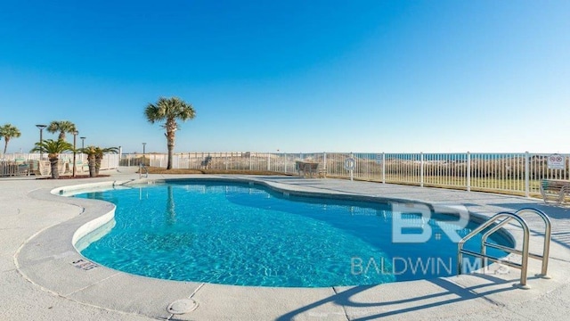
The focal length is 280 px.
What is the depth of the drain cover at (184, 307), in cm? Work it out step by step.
Opposite edges: (166, 309), (198, 303)
True size ~ 23.2 cm
Size in the image = sqrt((198 - 166)**2 + (309 - 303)**2) = 33 px
Depth = focal length * true size / size in the image = 280 * 23.2 / 33 = 196.8 cm
